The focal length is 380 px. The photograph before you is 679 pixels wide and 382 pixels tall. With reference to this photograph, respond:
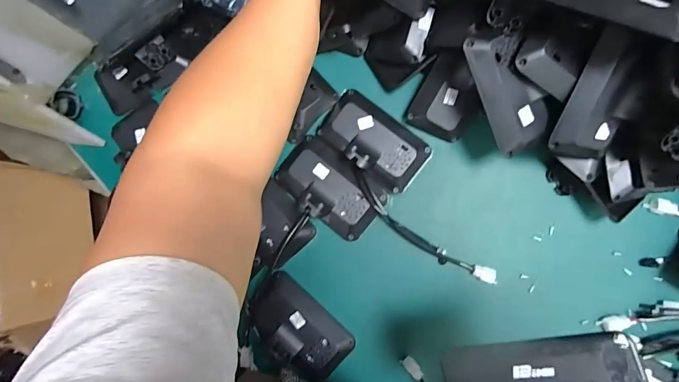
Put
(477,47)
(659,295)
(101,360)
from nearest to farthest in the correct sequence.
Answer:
(101,360) < (477,47) < (659,295)

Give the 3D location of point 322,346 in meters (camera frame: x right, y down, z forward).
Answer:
(-0.026, 0.230, 0.564)

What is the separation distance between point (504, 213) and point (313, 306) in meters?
0.317

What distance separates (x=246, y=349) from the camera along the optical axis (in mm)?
576

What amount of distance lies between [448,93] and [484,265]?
25.4 centimetres

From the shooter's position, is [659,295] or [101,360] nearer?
[101,360]

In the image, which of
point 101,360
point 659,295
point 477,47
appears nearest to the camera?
point 101,360

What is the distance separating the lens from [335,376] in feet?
1.887

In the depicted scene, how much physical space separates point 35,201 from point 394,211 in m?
1.007

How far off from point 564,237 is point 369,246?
28.1cm

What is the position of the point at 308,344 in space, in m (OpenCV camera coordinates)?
(-0.046, 0.225, 0.561)

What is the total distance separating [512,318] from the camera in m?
0.555

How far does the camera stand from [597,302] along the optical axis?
545 mm

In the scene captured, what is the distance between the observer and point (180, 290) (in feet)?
0.691

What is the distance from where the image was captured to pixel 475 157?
57.2 cm

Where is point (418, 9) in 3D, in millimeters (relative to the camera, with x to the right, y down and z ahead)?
(92, -213, 447)

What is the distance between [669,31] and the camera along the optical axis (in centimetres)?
32.9

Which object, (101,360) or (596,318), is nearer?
(101,360)

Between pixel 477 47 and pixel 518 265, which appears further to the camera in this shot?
pixel 518 265

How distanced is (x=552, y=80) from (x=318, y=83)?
1.026 ft

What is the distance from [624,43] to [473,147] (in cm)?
21.5

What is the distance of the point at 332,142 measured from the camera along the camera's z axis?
1.865ft

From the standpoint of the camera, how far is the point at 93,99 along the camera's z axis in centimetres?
63.9
